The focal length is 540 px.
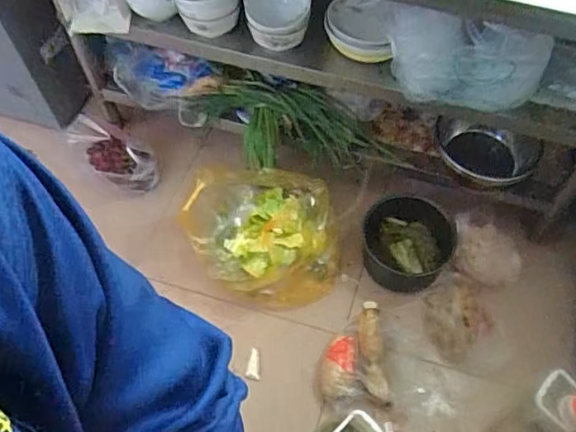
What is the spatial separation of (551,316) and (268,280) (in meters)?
0.77

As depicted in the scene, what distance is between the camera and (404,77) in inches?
49.49

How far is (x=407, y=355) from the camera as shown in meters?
1.42

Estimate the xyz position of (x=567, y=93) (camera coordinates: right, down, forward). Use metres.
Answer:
(0.641, -0.281, 1.198)

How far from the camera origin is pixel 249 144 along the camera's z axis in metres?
1.58

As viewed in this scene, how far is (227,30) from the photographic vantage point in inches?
52.83

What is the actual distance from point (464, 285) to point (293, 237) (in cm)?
50.4

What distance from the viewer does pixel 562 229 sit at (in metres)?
1.46

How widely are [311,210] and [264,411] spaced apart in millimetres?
518

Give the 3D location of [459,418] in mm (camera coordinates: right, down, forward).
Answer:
(428, 504, 1338)

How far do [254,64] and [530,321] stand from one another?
3.301 feet

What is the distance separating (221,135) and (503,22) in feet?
2.84

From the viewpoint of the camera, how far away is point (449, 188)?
4.816 ft

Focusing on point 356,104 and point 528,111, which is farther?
point 356,104

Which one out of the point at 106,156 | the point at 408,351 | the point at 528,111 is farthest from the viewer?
the point at 106,156

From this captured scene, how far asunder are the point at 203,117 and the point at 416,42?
0.69 m

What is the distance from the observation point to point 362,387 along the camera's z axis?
130.0cm

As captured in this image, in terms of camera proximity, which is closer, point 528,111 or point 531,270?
point 528,111

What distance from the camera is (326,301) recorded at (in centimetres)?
147.4

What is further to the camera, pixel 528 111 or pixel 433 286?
pixel 433 286

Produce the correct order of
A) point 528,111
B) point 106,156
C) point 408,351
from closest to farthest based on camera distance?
point 528,111 < point 408,351 < point 106,156

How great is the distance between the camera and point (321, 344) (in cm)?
142.5

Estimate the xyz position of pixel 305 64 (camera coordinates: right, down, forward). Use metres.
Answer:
(0.044, -0.386, 1.373)
